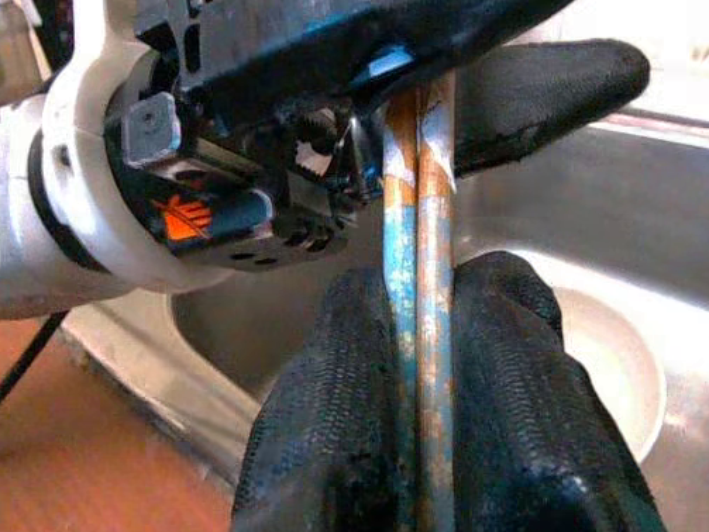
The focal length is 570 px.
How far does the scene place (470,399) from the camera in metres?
0.072

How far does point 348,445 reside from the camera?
0.060 metres

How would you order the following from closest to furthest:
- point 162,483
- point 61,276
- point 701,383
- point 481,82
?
point 481,82 → point 61,276 → point 162,483 → point 701,383

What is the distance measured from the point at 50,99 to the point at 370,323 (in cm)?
10.1

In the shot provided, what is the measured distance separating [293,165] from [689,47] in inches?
18.98

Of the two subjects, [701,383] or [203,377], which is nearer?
[203,377]

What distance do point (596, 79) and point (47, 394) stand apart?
0.235m

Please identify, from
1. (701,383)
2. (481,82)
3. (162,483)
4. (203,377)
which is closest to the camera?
(481,82)

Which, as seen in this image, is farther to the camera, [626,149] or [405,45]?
[626,149]

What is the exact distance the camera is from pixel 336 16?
0.076m

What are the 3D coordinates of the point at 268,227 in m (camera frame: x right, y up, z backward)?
(-0.018, 0.008, -0.118)

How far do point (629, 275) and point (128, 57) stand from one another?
1.503 feet

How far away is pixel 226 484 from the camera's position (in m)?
0.200

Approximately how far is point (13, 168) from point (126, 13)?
0.161 ft

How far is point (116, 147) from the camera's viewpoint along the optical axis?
12.7cm

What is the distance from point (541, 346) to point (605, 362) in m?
0.368

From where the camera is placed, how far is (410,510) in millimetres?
80

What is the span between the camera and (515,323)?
0.075 m

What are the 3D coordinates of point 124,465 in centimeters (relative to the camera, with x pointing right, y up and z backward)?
(-8.2, -7.1, -20.9)

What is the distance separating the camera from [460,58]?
81mm

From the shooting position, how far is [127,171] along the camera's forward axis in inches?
4.97

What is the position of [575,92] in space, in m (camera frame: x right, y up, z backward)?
(0.048, 0.038, -0.120)

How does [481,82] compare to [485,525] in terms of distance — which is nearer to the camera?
[485,525]
